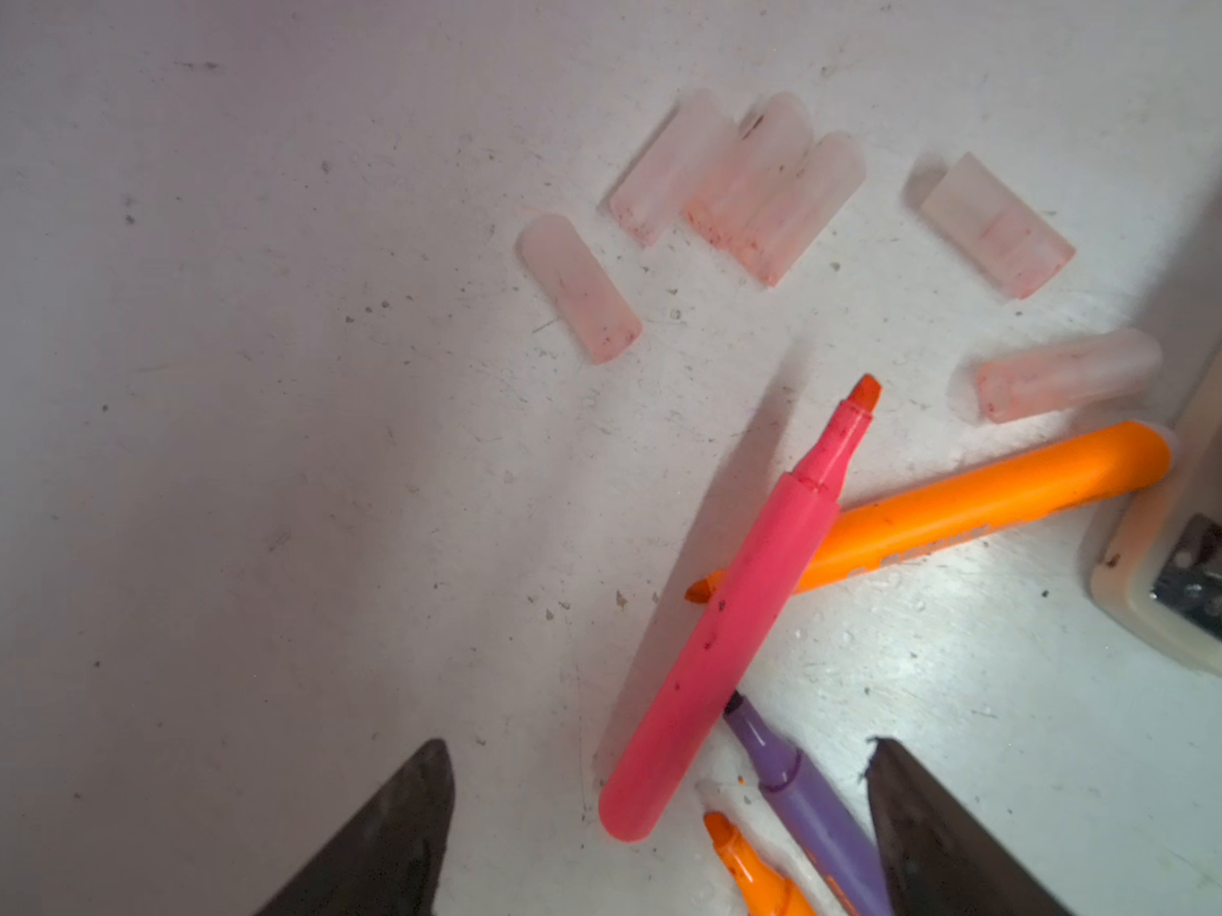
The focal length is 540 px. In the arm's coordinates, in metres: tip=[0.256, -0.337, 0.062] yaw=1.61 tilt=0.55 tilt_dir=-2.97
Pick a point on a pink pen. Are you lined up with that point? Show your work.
Pink pen: pixel (724, 632)
Going straight down, the gripper lands at: (668, 705)
Gap right in the image ≈ 0.014 m
Gap up in the image ≈ 0.017 m
Image right, in the arm's axes = (cos(yaw), sin(yaw)) = (cos(1.61), sin(1.61)) = (-0.039, 0.999)
Image up, in the arm's axes = (-sin(yaw), cos(yaw)) = (-0.999, -0.039)
Move = gap right × image right + gap up × image up = 0.014 × (-0.039, 0.999) + 0.017 × (-0.999, -0.039) = (-0.018, 0.013) m
Goal = tip + move = (0.256, -0.337) + (-0.018, 0.013) = (0.238, -0.324) m
Length of the move = √((-0.018)² + 0.013²) = 0.022 m
Lined up (within 0.02 m)? 0.022 ≥ 0.02, so no
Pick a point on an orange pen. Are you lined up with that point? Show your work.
Orange pen: pixel (992, 501)
Going straight down, the gripper lands at: (668, 705)
Gap right in the image ≈ 0.078 m
Gap up in the image ≈ 0.046 m
Image right, in the arm's axes = (cos(yaw), sin(yaw)) = (cos(1.61), sin(1.61)) = (-0.039, 0.999)
Image up, in the arm's axes = (-sin(yaw), cos(yaw)) = (-0.999, -0.039)
Move = gap right × image right + gap up × image up = 0.078 × (-0.039, 0.999) + 0.046 × (-0.999, -0.039) = (-0.049, 0.076) m
Goal = tip + move = (0.256, -0.337) + (-0.049, 0.076) = (0.207, -0.261) m
Length of the move = √((-0.049)² + 0.076²) = 0.090 m
Lined up (within 0.02 m)? 0.090 ≥ 0.02, so no
